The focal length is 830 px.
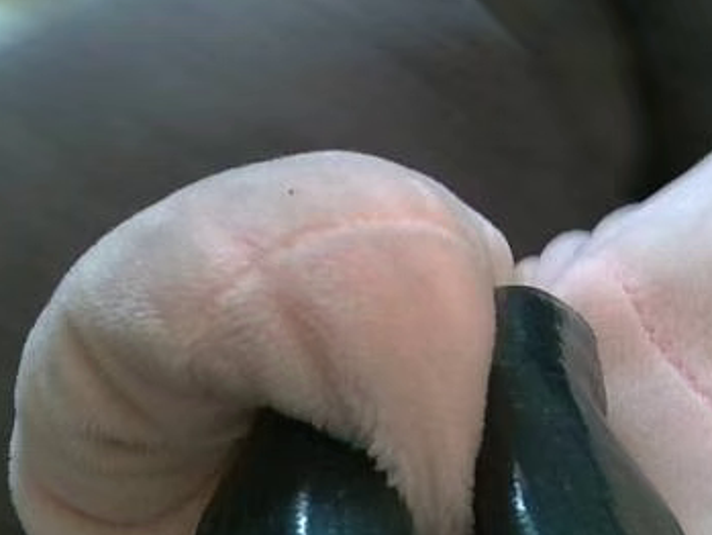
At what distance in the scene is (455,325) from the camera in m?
0.065

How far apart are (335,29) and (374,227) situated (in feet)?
1.016

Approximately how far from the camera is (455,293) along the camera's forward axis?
67 millimetres

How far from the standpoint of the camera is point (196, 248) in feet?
0.228

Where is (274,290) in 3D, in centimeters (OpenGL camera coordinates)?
(-0.6, -0.2, -6.5)

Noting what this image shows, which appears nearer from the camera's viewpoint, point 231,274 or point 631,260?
point 231,274

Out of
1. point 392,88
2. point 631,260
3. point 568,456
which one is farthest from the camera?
point 392,88

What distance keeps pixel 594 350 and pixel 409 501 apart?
29 millimetres

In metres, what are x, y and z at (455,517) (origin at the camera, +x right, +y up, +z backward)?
(0.007, -0.019, -0.061)

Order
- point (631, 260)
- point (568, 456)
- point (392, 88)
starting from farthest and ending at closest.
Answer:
point (392, 88), point (631, 260), point (568, 456)

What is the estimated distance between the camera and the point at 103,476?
0.268ft

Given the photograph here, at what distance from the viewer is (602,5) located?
485 mm

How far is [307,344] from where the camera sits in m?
0.063

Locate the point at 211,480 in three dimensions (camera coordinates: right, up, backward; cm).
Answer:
(-1.5, -2.1, -8.2)

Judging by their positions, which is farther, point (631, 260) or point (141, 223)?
point (631, 260)

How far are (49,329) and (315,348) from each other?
0.030m

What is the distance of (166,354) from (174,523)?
1.18 inches

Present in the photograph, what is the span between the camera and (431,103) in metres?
0.354

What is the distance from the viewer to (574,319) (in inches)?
3.15

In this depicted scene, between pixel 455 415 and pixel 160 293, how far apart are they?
27mm

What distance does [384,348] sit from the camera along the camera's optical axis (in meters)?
0.062
